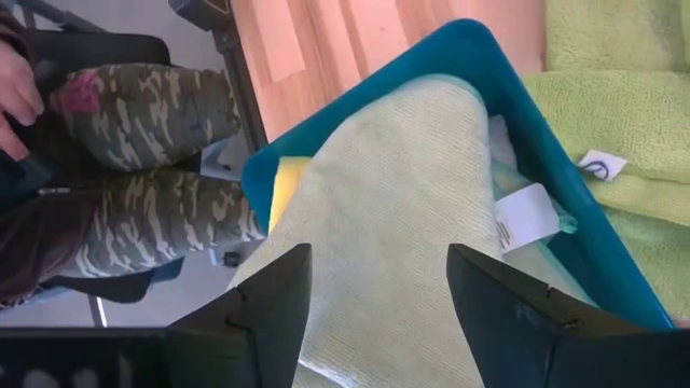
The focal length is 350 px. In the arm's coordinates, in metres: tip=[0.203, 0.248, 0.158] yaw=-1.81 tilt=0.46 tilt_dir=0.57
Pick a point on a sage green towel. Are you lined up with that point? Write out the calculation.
Sage green towel: at (399, 216)
Going straight down, the gripper lands at: (423, 220)
Offset right in the image ~ -0.014 m
Offset up in the image ~ 0.003 m
Image right, in the arm's axes = (cos(yaw), sin(yaw)) = (cos(-1.81), sin(-1.81)) = (-0.237, -0.972)
Image up, in the arm's axes = (-sin(yaw), cos(yaw)) = (0.972, -0.237)
Move = offset right * image right + offset up * image up = -0.014 * (-0.237, -0.972) + 0.003 * (0.972, -0.237) = (0.006, 0.013) m
Target = tip + move = (0.203, 0.248) + (0.006, 0.013) = (0.209, 0.261) m
Distance to move = sqrt(0.006**2 + 0.013**2) = 0.014 m
Lined up (within 0.02 m)? 0.014 < 0.02, so yes
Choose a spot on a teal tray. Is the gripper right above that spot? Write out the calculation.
Teal tray: at (453, 49)
Going straight down, the gripper lands at: (423, 220)
Offset right in the image ~ 0.013 m
Offset up in the image ~ 0.106 m
Image right, in the arm's axes = (cos(yaw), sin(yaw)) = (cos(-1.81), sin(-1.81)) = (-0.237, -0.972)
Image up, in the arm's axes = (-sin(yaw), cos(yaw)) = (0.972, -0.237)
Move = offset right * image right + offset up * image up = 0.013 * (-0.237, -0.972) + 0.106 * (0.972, -0.237) = (0.100, -0.038) m
Target = tip + move = (0.203, 0.248) + (0.100, -0.038) = (0.303, 0.210) m
Distance to move = sqrt(0.100**2 + (-0.038)**2) = 0.107 m
Lined up (within 0.02 m)? 0.107 >= 0.02, so no
